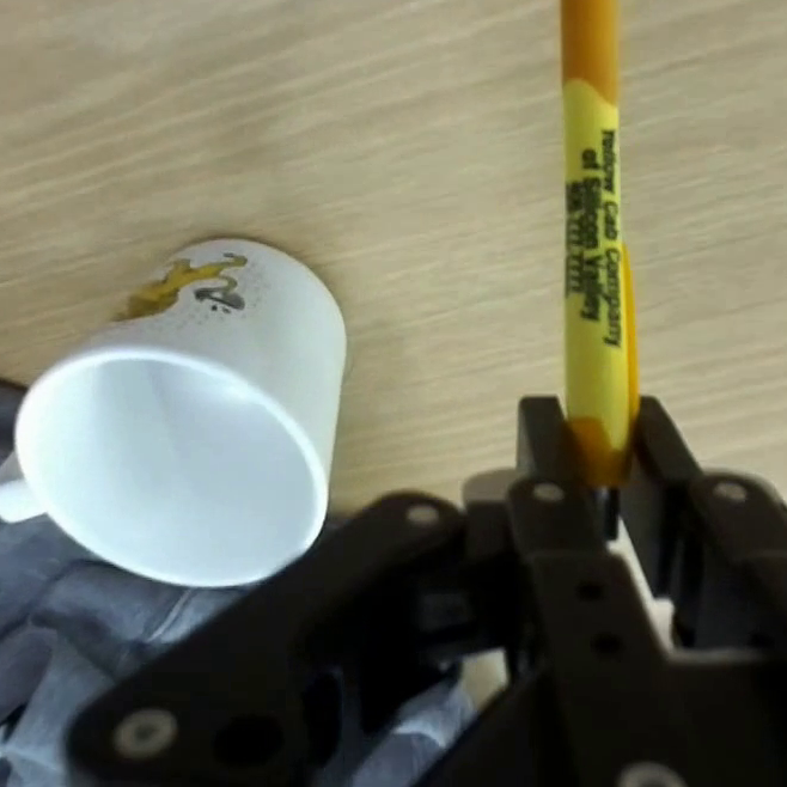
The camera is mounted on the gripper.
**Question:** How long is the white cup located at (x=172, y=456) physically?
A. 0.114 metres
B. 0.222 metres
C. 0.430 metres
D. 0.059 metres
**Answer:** A

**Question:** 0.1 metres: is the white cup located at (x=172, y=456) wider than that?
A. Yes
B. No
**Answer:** B

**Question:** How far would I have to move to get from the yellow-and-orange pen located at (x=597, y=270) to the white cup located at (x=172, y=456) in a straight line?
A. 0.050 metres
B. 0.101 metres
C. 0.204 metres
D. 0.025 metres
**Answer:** C

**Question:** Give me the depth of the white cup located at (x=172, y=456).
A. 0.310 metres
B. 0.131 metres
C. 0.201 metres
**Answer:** A

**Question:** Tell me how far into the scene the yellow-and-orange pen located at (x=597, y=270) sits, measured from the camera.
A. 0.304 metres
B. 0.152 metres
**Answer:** B

